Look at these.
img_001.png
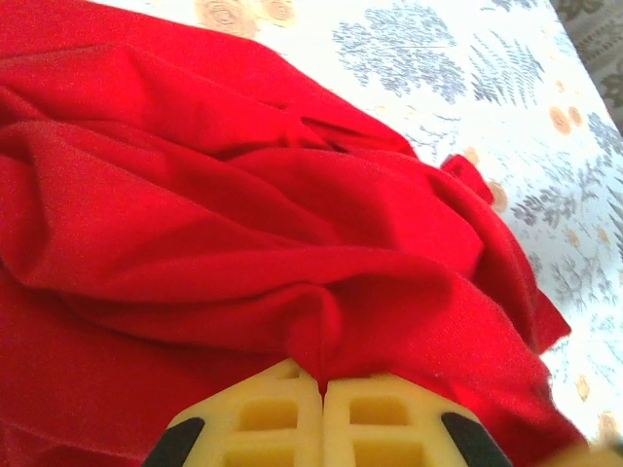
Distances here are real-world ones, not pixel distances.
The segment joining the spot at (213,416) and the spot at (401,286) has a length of 46 mm.
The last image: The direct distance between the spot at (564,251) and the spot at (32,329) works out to 382 mm.
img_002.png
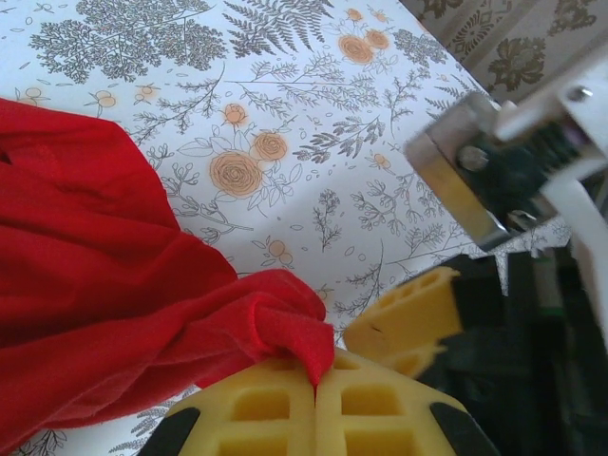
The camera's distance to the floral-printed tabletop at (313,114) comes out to 333 mm.
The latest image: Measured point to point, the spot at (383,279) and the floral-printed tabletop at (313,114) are 158 mm apart.
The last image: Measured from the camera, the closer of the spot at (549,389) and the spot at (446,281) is the spot at (549,389).
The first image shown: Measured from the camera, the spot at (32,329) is 103 mm away.
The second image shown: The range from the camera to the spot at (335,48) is 381 mm.
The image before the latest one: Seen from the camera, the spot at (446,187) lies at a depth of 172 mm.
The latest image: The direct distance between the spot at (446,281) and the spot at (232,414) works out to 111 mm.
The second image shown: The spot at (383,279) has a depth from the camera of 289 mm.
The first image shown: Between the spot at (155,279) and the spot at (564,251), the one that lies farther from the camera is the spot at (564,251).
